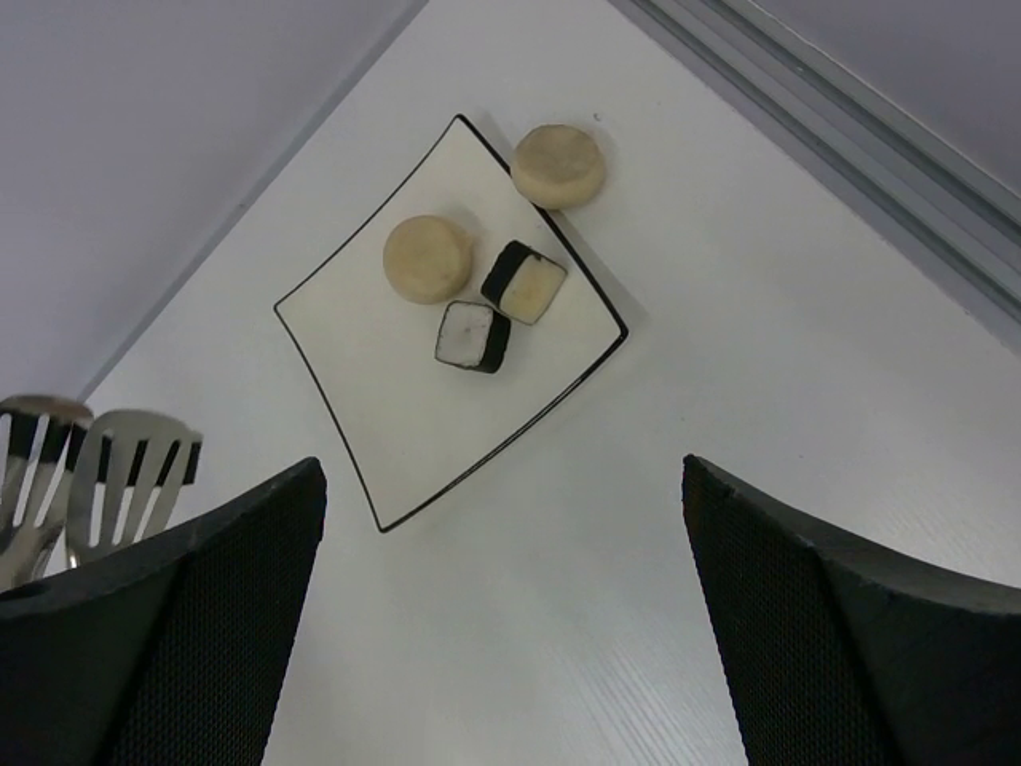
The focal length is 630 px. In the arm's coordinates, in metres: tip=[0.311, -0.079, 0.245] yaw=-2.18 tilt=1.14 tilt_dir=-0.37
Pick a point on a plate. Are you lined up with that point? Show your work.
Plate: pixel (420, 422)
Going straight down, the gripper lands at: (697, 497)
Error right in the image ≈ -0.186 m
Error up in the image ≈ 0.057 m
Image right, in the arm's axes = (cos(yaw), sin(yaw)) = (cos(-2.18), sin(-2.18)) = (-0.572, -0.820)
Image up, in the arm's axes = (-sin(yaw), cos(yaw)) = (0.820, -0.572)
Move = error right * image right + error up * image up = -0.186 * (-0.572, -0.820) + 0.057 * (0.820, -0.572) = (0.153, 0.120) m
Goal = tip + move = (0.311, -0.079) + (0.153, 0.120) = (0.464, 0.041) m
Distance to move = sqrt(0.153^2 + 0.120^2) = 0.194 m
Lined up (within 0.02 m)? 0.194 >= 0.02, so no
